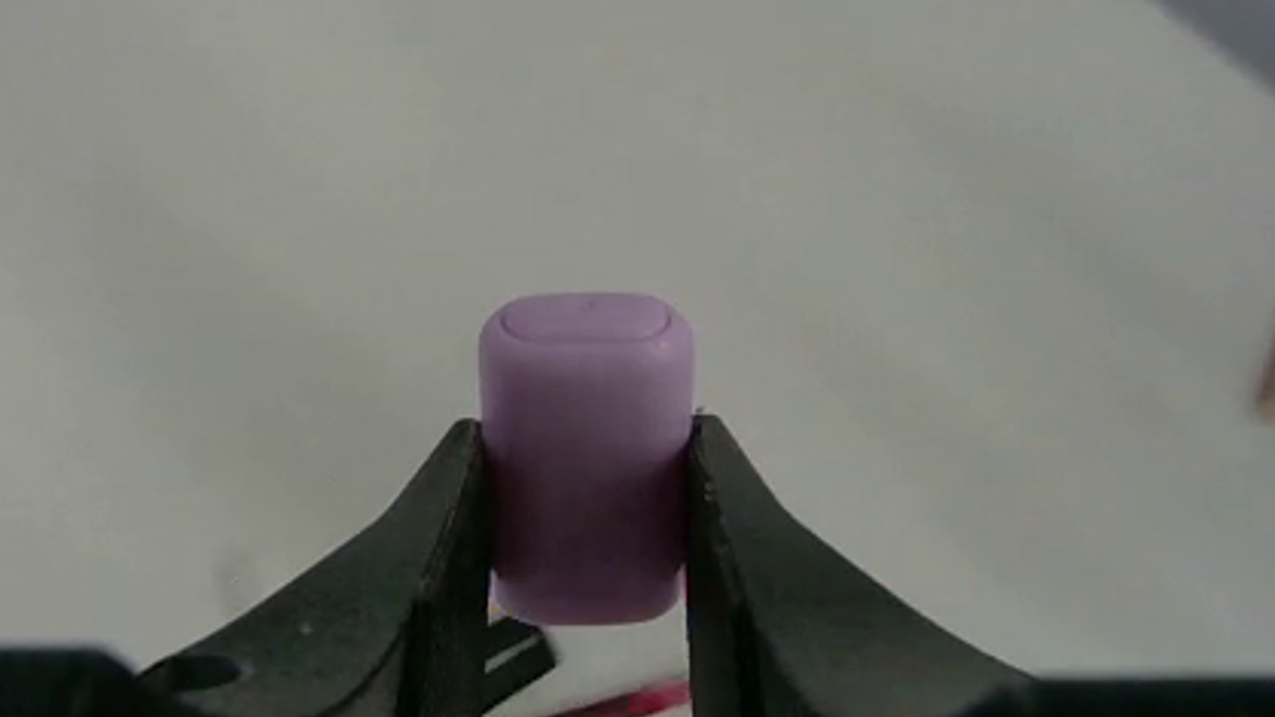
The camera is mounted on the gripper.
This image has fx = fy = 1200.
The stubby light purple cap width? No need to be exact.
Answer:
2 cm
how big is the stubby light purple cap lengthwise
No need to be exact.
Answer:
4 cm
